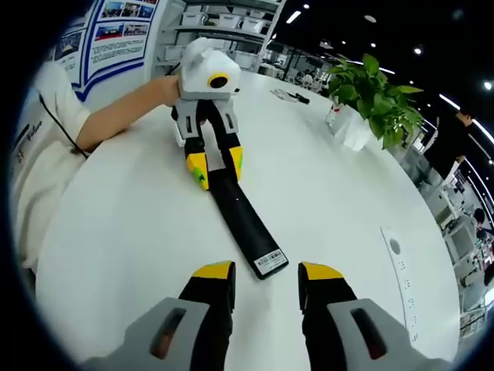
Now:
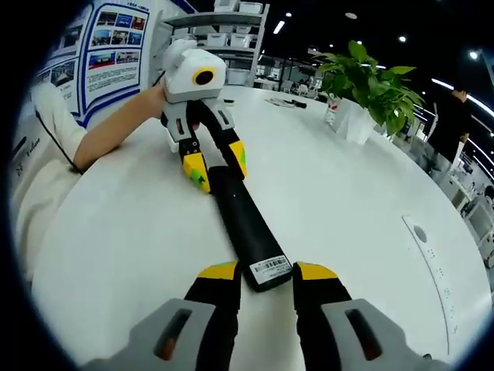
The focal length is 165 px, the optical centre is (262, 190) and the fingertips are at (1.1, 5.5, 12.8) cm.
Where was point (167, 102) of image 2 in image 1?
[180, 98]
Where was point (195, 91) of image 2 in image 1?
[208, 92]
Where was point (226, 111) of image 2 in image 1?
[232, 114]
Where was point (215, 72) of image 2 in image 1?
[229, 78]
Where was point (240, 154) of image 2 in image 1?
[238, 160]
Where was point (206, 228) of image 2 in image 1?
[206, 223]
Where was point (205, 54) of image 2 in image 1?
[222, 59]
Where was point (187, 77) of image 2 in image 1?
[203, 79]
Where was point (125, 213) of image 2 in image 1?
[132, 205]
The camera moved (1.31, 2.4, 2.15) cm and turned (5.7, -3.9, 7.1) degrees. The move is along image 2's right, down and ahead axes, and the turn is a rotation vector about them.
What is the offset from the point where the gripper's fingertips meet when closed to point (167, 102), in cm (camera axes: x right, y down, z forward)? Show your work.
In image 1: (180, 98)
Lens distortion: too large to triangulate
Depth by eye ~ 16.7 cm
Right of the camera ~ -12.6 cm
Down from the camera ~ -11.6 cm
From the fingertips = (right, down, depth) - fingertips = (-12.6, -11.6, 16.7) - (1.1, 5.5, 12.8) = (-13.7, -17.1, 3.9) cm
Is that point where the fingertips would close? no
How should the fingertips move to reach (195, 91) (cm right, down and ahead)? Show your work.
In image 1: (208, 92)
Lens distortion: too large to triangulate
Depth by eye ~ 16.4 cm
Right of the camera ~ -8.4 cm
Down from the camera ~ -12.3 cm
From the fingertips = (right, down, depth) - fingertips = (-8.4, -12.3, 16.4) - (1.1, 5.5, 12.8) = (-9.5, -17.8, 3.6) cm
Is that point where the fingertips would close? no
